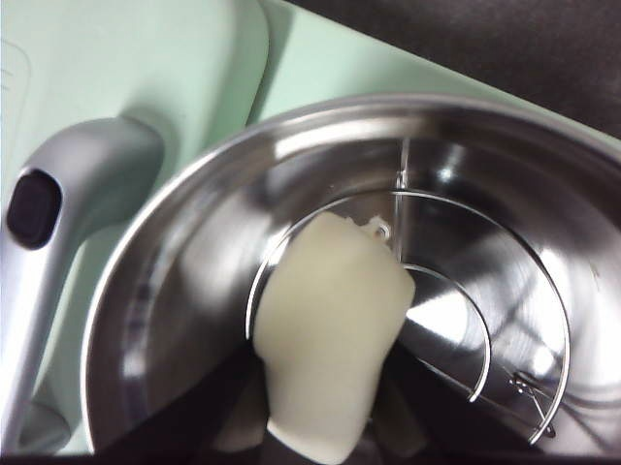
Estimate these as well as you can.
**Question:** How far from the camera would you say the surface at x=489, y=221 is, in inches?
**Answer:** 5.8 in

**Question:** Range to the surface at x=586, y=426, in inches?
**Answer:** 6.2 in

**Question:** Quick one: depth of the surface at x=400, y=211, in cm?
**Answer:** 15.2 cm

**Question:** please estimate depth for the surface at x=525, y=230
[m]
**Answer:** 0.145 m

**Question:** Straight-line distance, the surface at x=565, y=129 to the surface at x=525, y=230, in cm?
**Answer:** 5.3 cm

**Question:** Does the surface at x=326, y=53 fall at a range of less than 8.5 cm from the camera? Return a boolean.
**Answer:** false

